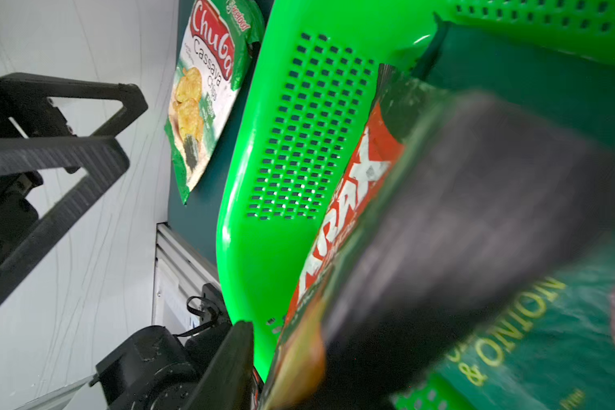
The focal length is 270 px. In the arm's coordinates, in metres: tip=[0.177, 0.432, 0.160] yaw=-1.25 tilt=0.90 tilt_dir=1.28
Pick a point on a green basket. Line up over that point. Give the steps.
Green basket: at (578, 1)
Going straight down, the gripper lands at: (413, 269)
Gap right in the picture ≈ 0.072 m
Gap up in the picture ≈ 0.128 m
Picture right, in the arm's axes = (cos(yaw), sin(yaw)) = (cos(-1.25), sin(-1.25)) = (0.315, -0.949)
Picture up, in the arm's axes = (-sin(yaw), cos(yaw)) = (0.949, 0.315)
Move = gap right × picture right + gap up × picture up = 0.072 × (0.315, -0.949) + 0.128 × (0.949, 0.315) = (0.144, -0.028) m
Target = tip + move = (0.177, 0.432) + (0.144, -0.028) = (0.321, 0.404) m
Distance to move = √(0.144² + (-0.028)²) = 0.147 m
Already lined up (within 0.02 m)? 0.147 ≥ 0.02, so no
